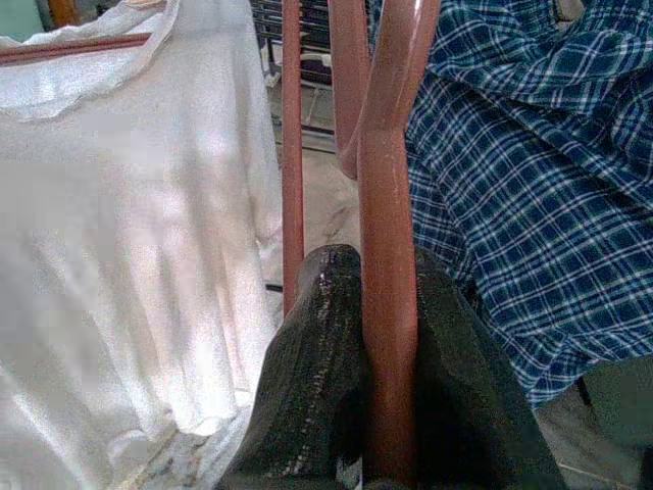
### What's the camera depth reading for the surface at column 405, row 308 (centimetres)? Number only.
6.2

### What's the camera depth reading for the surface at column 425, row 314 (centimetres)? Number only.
6.4

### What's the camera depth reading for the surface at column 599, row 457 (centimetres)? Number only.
84.5

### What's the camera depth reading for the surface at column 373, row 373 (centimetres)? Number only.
6.1

